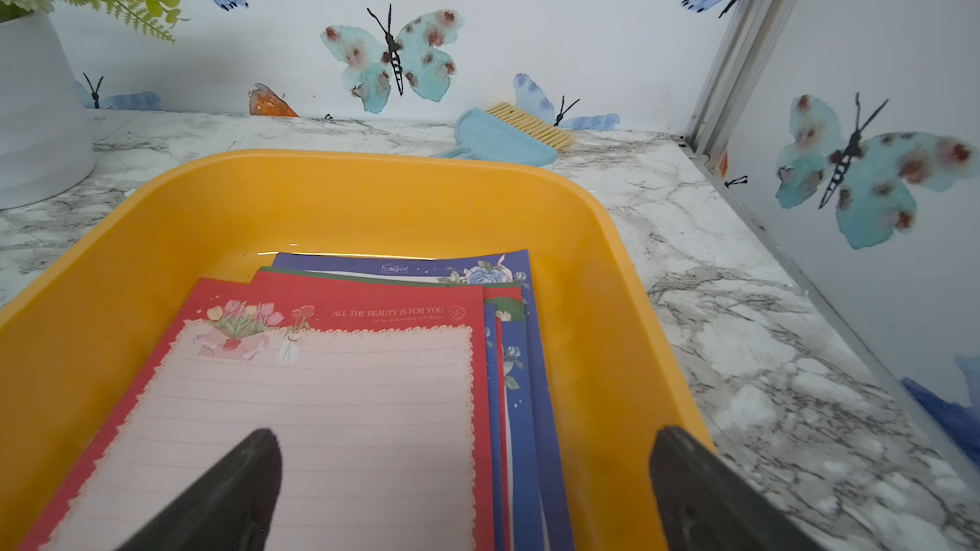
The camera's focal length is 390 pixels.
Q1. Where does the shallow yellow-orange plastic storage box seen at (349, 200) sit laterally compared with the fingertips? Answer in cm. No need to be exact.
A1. left: 7

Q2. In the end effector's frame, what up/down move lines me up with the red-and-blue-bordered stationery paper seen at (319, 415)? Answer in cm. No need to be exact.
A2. down: 6

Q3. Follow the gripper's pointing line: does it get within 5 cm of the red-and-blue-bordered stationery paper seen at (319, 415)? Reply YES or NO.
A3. NO

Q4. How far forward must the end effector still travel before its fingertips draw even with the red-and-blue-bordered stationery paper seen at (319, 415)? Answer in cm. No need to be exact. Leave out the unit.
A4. 6

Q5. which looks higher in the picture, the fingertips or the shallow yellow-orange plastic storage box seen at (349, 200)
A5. the shallow yellow-orange plastic storage box seen at (349, 200)

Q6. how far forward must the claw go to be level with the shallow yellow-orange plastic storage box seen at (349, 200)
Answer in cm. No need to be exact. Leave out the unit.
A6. 15

